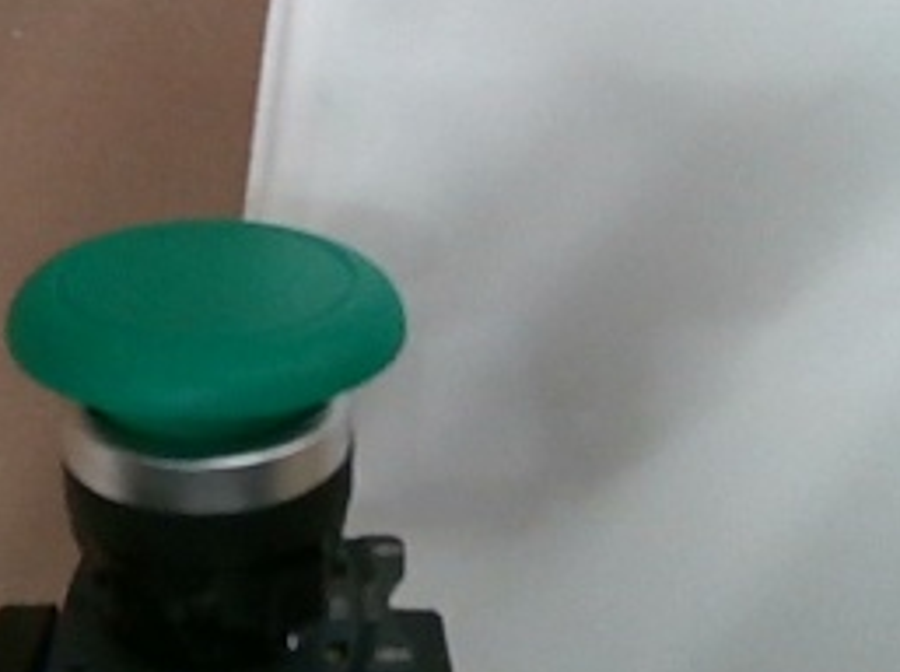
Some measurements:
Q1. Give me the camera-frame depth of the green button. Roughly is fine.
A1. It's 126 millimetres away.

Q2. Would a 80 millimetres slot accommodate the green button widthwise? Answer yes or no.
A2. Yes

